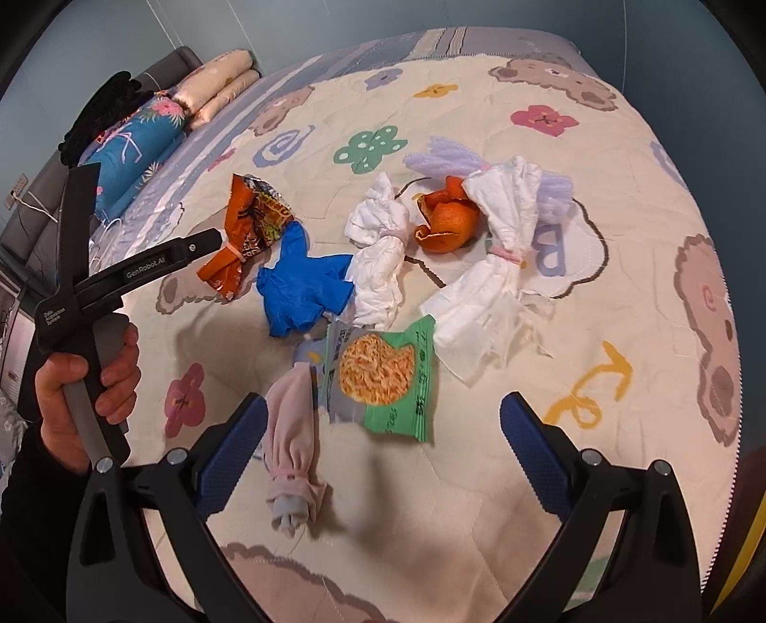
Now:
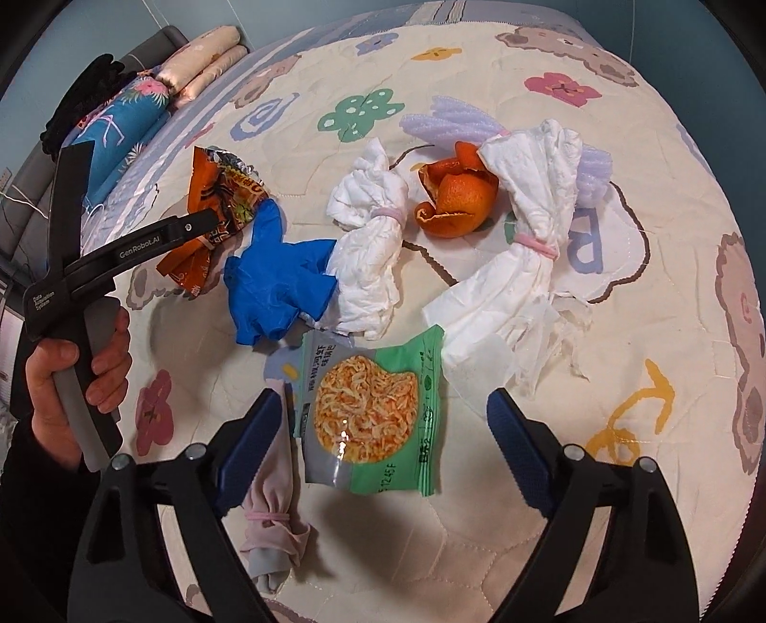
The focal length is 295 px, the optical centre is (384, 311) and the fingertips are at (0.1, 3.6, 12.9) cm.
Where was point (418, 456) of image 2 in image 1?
[415, 409]
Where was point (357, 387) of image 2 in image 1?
[371, 354]
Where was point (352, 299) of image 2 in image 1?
[365, 299]
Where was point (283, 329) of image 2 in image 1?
[311, 322]
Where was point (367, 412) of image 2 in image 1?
[377, 369]
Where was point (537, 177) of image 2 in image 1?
[506, 202]
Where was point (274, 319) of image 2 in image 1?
[303, 315]
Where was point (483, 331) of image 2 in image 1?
[465, 319]
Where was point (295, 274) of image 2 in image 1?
[321, 280]
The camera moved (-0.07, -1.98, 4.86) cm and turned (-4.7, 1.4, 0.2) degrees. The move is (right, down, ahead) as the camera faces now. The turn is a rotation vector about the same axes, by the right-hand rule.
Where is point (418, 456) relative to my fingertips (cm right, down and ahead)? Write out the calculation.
Match in image 1: (415, 409)
Lens distortion: too large to triangulate
Estimated depth ~ 11.0 cm
Right of the camera ~ 1.4 cm
Down from the camera ~ 6.0 cm
From the fingertips = (right, down, depth) - fingertips = (1.4, 6.0, 11.0) - (0.1, 3.6, 12.9) = (1.3, 2.4, -1.9) cm
Between the fingers? maybe
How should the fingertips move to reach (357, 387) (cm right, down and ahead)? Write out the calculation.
Match in image 1: (371, 354)
Lens distortion: small
Corrected for the turn = (371, 354) rotated by (4.7, -1.4, -0.2) degrees = (364, 330)
Parallax in y = 330 - 387 = -57 px
Pixels from centre = 330 - 311 = 19 px
Depth = (focal length * move down - pixels from centre * move ahead) / parallax = (295 * (-1.98) - 19 * 4.86) / (-57) = (-584.1 - 92.34) / (-57) = -676.44 / (-57) = 11.9 cm
Right of the camera = (x - centre x) * depth / focal length = (357 - 384) * 11.9 / 295 = -1.1 cm
Down from the camera = (y - centre y) * depth / focal length = (387 - 311) * 11.9 / 295 = 3.1 cm
From the fingertips = (right, down, depth) - fingertips = (-1.1, 3.1, 11.9) - (0.1, 3.6, 12.9) = (-1.2, -0.5, -1.0) cm
Between the fingers? yes
